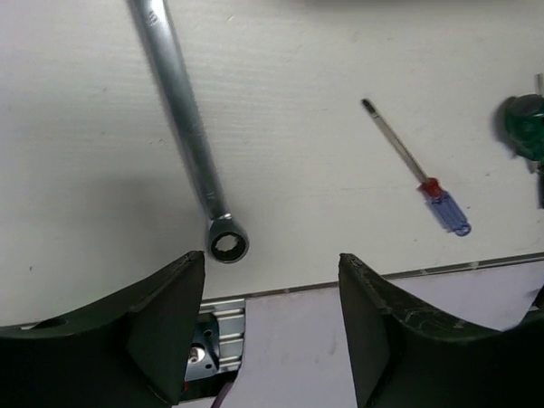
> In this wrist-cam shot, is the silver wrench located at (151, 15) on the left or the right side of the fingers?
For the silver wrench located at (151, 15), it's left.
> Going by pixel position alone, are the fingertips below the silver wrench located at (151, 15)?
Yes.
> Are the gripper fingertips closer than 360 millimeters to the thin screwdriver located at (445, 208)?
Yes
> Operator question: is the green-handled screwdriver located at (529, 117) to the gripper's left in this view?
No
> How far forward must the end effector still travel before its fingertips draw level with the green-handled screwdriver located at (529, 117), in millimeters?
Approx. 156 millimeters.
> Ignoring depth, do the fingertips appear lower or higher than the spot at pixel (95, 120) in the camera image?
The fingertips are lower in the camera image.
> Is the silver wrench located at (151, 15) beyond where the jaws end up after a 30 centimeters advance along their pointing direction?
No
